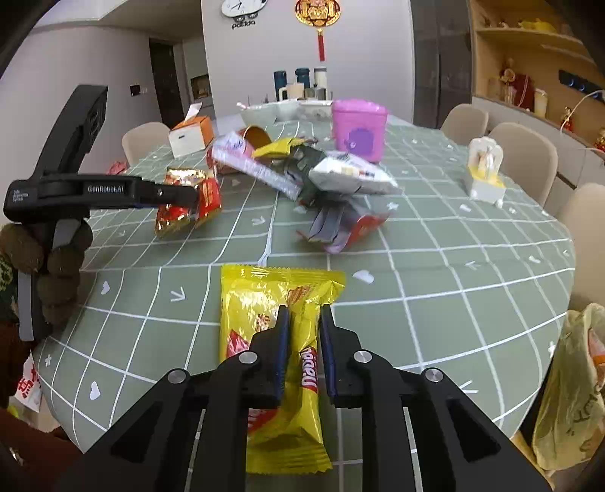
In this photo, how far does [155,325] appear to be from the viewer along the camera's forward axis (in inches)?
5.55

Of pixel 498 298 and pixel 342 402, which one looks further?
pixel 498 298

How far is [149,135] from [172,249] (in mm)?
1324

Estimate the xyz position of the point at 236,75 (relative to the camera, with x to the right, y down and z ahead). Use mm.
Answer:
(-574, -1532, 1511)

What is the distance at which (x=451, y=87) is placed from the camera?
1.056m

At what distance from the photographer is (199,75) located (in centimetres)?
297.0

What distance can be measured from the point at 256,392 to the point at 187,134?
22.63 inches

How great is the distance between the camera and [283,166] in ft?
0.824

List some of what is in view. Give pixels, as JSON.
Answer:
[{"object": "yellowish plastic bag", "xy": [571, 386]}, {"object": "yellow snack bag", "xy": [276, 303]}]

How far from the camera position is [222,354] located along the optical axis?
11.6 cm

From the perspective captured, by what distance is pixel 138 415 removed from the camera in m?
0.043

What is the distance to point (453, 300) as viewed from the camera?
0.141 metres

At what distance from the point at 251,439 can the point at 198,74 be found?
15.637ft

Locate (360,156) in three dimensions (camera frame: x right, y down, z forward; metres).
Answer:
(0.085, -0.146, 0.322)

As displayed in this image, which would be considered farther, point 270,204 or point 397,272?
point 270,204

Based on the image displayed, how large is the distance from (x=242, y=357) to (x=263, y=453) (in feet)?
0.172

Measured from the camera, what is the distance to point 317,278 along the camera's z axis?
13.8 centimetres

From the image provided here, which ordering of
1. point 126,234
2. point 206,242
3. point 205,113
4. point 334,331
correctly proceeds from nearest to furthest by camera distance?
point 334,331 → point 206,242 → point 126,234 → point 205,113
